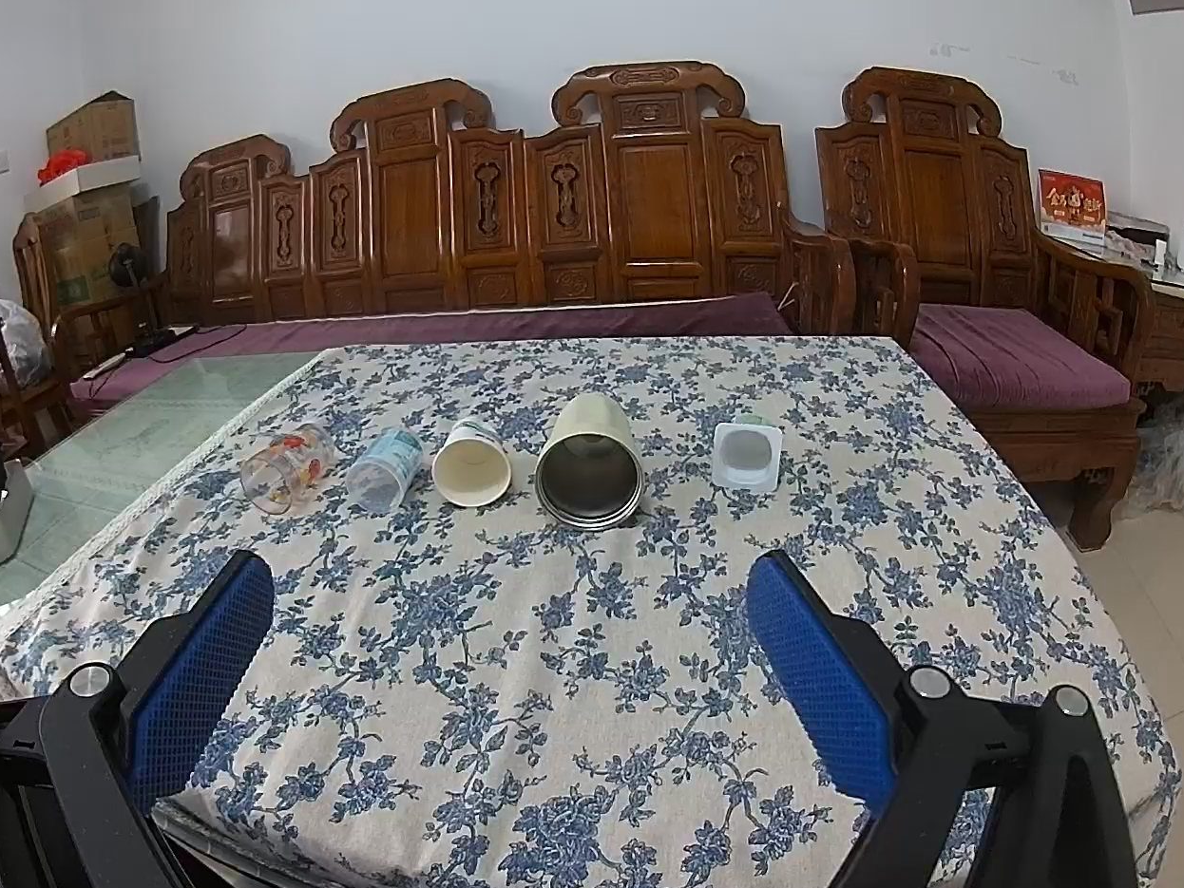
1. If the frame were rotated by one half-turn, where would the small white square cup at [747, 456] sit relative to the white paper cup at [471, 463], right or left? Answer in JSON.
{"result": "left"}
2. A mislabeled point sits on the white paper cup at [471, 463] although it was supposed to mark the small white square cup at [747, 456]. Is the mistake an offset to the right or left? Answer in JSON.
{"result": "left"}
